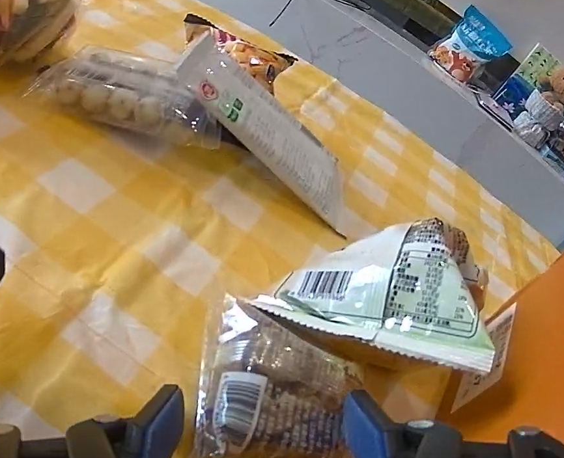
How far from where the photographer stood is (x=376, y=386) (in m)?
0.211

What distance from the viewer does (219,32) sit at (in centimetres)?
30.8

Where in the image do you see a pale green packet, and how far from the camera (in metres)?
(392, 294), 0.182 metres

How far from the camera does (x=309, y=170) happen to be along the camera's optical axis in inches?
10.85

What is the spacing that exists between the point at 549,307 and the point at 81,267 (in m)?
0.197

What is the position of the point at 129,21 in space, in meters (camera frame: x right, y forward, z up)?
(-0.122, 0.362, 0.173)

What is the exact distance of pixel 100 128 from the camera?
0.245 meters

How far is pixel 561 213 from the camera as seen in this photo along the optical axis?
1408mm

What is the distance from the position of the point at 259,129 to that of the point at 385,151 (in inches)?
7.07

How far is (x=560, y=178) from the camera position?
1.367 metres

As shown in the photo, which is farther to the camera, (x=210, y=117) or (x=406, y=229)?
(x=210, y=117)

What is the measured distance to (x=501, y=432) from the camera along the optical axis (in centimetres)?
14.9

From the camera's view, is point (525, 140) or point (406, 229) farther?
point (525, 140)

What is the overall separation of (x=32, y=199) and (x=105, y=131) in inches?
2.74

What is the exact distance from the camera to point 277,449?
0.138 metres

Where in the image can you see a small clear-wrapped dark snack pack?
[274,412]

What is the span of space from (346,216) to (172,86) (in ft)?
0.423

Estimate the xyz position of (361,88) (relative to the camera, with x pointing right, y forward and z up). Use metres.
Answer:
(0.239, 1.429, 0.428)

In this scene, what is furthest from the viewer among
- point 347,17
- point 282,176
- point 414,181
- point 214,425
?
point 347,17
